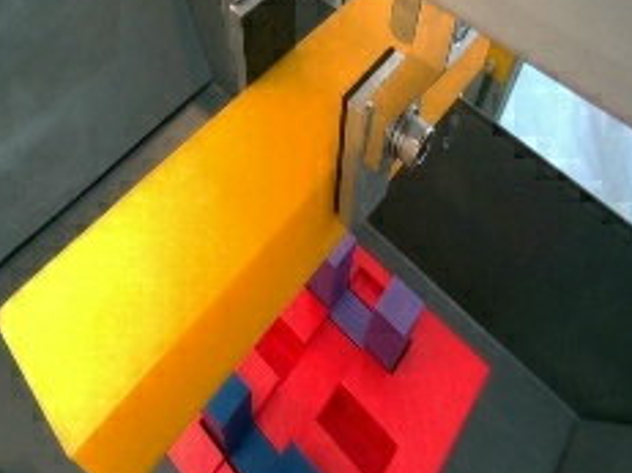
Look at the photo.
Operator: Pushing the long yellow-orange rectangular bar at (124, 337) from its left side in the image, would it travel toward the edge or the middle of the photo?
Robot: the middle
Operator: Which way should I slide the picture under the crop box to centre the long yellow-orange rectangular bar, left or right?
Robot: right
